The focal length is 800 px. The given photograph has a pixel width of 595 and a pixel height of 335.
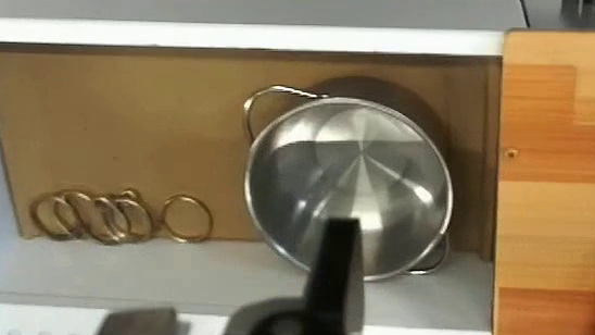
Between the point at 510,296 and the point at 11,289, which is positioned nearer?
the point at 510,296

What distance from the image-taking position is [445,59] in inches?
18.44

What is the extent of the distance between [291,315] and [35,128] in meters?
0.469

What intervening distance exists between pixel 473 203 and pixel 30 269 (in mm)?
270

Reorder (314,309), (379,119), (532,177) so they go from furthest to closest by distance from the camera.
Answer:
(379,119) > (532,177) > (314,309)

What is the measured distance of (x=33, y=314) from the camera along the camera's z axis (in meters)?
0.491

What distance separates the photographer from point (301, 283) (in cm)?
48.1

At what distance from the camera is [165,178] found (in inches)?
21.54

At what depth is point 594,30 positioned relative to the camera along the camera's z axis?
37.0cm

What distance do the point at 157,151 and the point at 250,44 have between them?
0.145 m

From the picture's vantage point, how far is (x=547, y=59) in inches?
14.64

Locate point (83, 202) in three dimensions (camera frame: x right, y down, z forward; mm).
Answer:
(-138, 23, 564)

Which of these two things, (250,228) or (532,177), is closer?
(532,177)

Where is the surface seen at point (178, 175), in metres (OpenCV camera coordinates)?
(-0.075, 0.005, 0.543)

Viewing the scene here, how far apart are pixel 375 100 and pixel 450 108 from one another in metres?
0.053

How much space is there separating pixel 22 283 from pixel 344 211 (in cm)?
19.2

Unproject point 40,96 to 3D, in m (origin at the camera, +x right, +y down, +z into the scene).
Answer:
(-0.159, -0.045, 0.545)

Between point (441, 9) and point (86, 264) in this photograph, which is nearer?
point (441, 9)

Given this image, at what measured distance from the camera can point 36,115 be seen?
21.68 inches

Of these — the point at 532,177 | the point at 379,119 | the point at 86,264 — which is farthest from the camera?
the point at 86,264

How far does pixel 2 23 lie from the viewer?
440mm

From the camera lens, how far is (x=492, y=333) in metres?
0.422

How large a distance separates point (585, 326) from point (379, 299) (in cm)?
11.8
